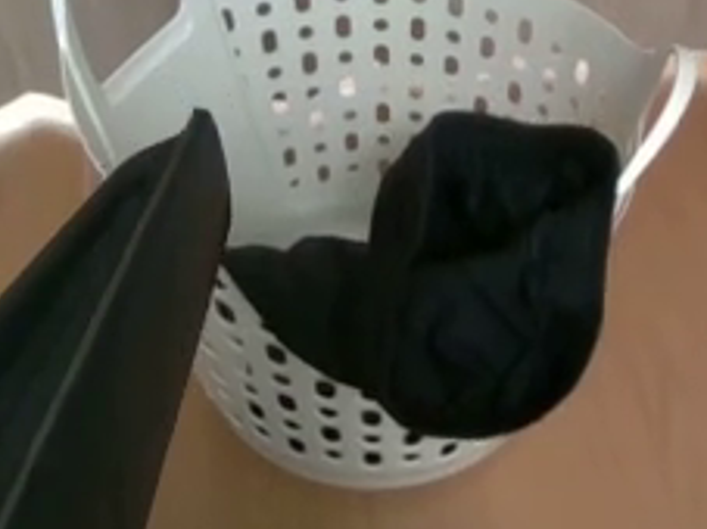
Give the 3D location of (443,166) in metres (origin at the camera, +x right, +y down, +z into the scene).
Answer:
(0.059, -0.063, 0.641)

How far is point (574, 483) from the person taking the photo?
2.963ft

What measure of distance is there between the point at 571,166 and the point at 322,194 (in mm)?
462

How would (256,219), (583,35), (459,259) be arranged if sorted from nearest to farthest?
(459,259) → (583,35) → (256,219)

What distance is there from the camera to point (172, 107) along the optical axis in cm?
86.9

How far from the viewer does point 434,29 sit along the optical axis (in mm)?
929

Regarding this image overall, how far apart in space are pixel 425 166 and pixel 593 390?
0.422 metres

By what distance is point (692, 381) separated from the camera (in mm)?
972

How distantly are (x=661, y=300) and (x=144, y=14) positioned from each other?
0.630 meters

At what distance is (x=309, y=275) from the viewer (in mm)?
619

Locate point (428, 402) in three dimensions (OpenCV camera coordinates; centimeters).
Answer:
(4.5, 7.8, 58.1)

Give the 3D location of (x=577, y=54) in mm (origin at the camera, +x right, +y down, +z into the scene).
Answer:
(194, -182, 847)

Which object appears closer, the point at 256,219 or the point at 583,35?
the point at 583,35

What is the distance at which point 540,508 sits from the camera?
889mm

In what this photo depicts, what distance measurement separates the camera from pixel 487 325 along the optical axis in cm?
59.9

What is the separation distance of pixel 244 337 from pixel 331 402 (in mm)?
86

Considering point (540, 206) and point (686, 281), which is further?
point (686, 281)

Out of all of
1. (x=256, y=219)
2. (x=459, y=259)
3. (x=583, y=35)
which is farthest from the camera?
(x=256, y=219)

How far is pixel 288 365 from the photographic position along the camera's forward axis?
2.437 feet

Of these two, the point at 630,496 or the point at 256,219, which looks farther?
the point at 256,219

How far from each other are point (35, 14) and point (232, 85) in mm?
320

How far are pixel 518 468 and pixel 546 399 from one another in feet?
1.171

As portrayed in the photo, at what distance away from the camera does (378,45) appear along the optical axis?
3.118ft
